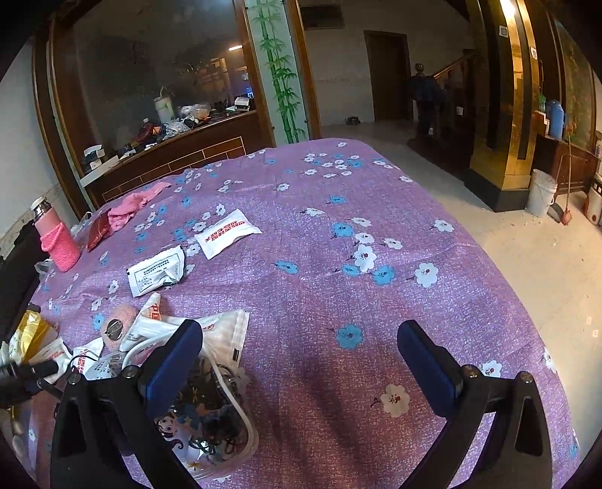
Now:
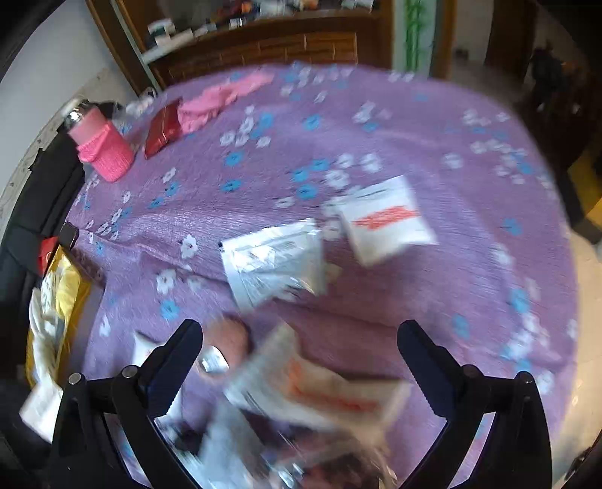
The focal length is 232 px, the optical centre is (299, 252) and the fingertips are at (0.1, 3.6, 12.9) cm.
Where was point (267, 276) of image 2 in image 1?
[151, 279]
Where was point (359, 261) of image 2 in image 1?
[206, 258]
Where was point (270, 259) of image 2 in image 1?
[154, 272]
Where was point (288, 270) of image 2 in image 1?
[164, 274]
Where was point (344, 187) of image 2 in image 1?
[203, 229]
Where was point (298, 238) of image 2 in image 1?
[170, 257]
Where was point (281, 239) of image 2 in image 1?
[160, 260]
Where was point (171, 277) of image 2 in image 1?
[100, 300]
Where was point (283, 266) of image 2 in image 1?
[161, 273]
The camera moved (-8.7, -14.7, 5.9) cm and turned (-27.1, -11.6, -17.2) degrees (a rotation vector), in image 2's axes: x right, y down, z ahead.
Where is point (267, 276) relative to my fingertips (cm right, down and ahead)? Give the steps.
Match in image 1: (151, 279)
Lens distortion: large, but it mostly cancels out here
Corrected for the turn = (151, 279) rotated by (27.1, 11.6, 17.2) degrees = (215, 130)
Parallax in y = 130 − 276 = -146 px
Pixels from centre = 130 − 252 = -122 px
Depth = (focal length × move down − pixels from centre × move ahead) / parallax = (232 × (-14.7) − (-122) × 5.9) / (-146) = (-3410.4 − (-719.8)) / (-146) = -2690.6 / (-146) = 18.4 cm
Right of the camera = (x − centre x) × depth / focal length = (267 − 299) × 18.4 / 232 = -2.5 cm
Down from the camera = (y − centre y) × depth / focal length = (276 − 252) × 18.4 / 232 = 1.9 cm
Offset = (right, down, depth) − fingertips = (-2.5, 1.9, 18.4) − (0.1, 3.6, 12.9) = (-2.6, -1.7, 5.5) cm
Between the fingers? no
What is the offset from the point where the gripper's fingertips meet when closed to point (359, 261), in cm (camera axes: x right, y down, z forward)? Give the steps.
Match in image 1: (206, 258)
Lens distortion: small
Corrected for the turn = (206, 258) rotated by (27.1, 11.6, 17.2) degrees = (269, 121)
Parallax in y = 121 − 261 = -140 px
Pixels from centre = 121 − 252 = -131 px
Depth = (focal length × move down − pixels from centre × move ahead) / parallax = (232 × (-14.7) − (-131) × 5.9) / (-140) = (-3410.4 − (-772.9)) / (-140) = -2637.5 / (-140) = 18.8 cm
Right of the camera = (x − centre x) × depth / focal length = (359 − 299) × 18.8 / 232 = 4.9 cm
Down from the camera = (y − centre y) × depth / focal length = (261 − 252) × 18.8 / 232 = 0.7 cm
Offset = (right, down, depth) − fingertips = (4.9, 0.7, 18.8) − (0.1, 3.6, 12.9) = (4.8, -2.9, 5.9) cm
Between the fingers? no
